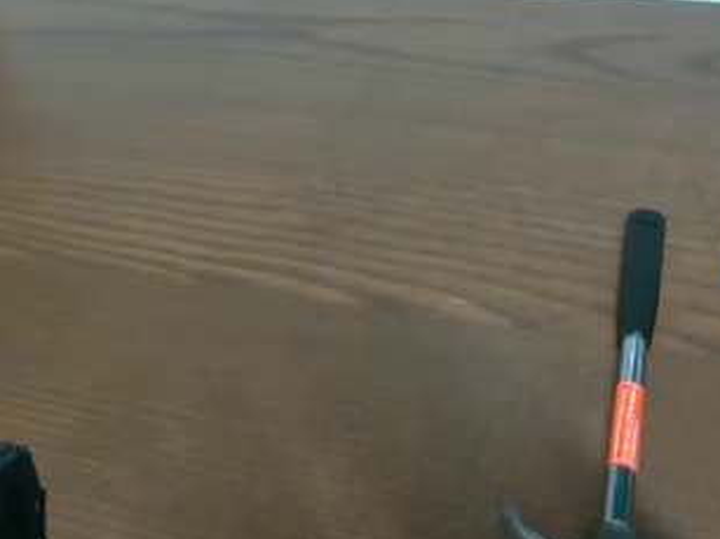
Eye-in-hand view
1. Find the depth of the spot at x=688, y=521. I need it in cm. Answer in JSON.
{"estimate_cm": 23.5}
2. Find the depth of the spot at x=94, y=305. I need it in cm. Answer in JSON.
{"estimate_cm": 33.3}
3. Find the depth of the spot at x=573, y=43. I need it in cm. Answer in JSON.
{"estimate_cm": 48.8}
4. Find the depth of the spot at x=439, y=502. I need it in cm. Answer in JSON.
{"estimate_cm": 24.8}
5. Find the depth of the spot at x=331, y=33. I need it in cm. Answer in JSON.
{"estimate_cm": 52.5}
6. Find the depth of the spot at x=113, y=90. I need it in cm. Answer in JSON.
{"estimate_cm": 48.2}
